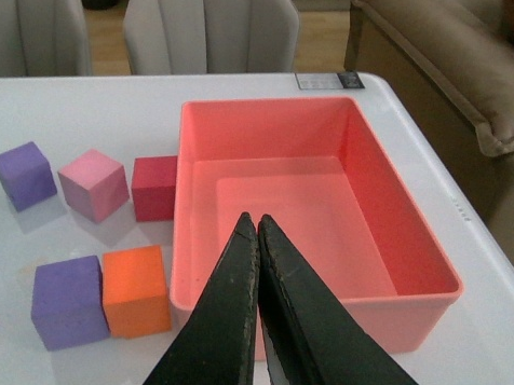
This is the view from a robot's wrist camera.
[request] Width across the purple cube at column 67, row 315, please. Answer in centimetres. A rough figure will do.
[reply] Just about 6 centimetres.
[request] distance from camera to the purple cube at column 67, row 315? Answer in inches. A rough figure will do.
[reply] Depth: 15 inches.
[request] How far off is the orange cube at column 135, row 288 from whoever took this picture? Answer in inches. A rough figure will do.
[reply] Somewhere near 15 inches.
